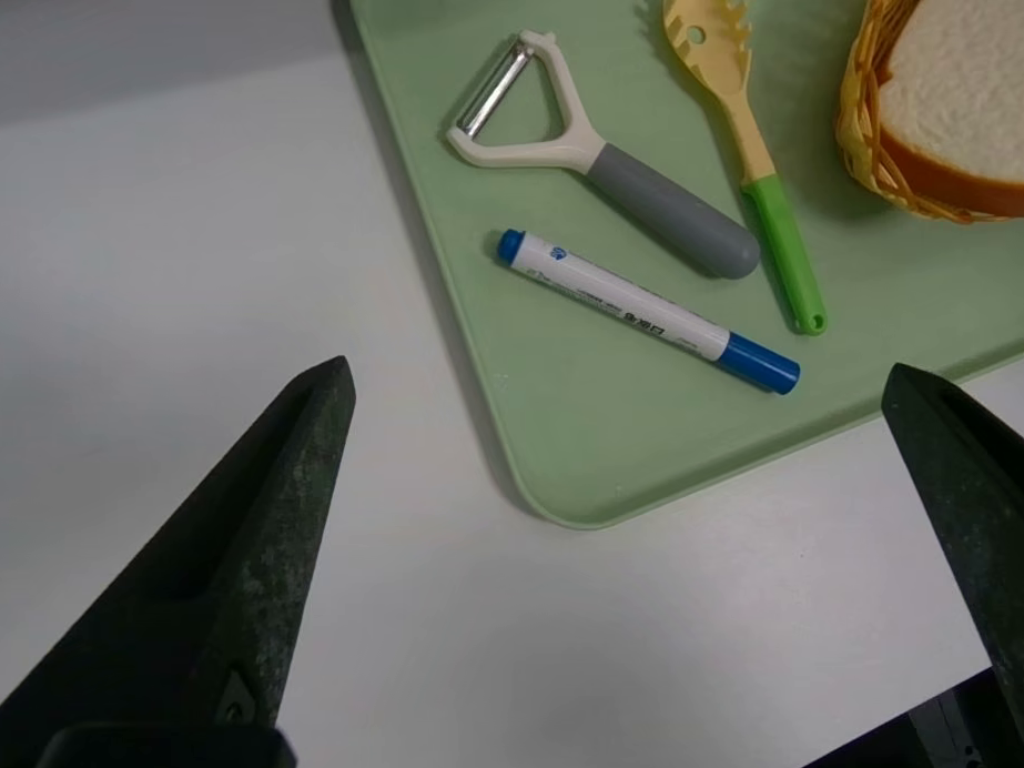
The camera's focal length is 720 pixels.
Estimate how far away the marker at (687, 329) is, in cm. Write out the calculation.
Actual span ≈ 14.6 cm
Edge pixels: (499, 240), (796, 382)
Apparent span = sqrt((796 - 499)^2 + (382 - 240)^2) = 329 px
Distance from the camera = focal length * actual span / apparent span = 720 * 14.6 / 329 = 32.0 cm
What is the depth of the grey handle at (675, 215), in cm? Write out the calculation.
Actual span ≈ 8.4 cm
Edge pixels: (595, 162), (754, 267)
Apparent span = sqrt((754 - 595)^2 + (267 - 162)^2) = 191 px
Distance from the camera = focal length * actual span / apparent span = 720 * 8.4 / 191 = 31.7 cm
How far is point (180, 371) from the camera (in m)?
0.278
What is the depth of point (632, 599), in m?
0.315
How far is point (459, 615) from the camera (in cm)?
29.7
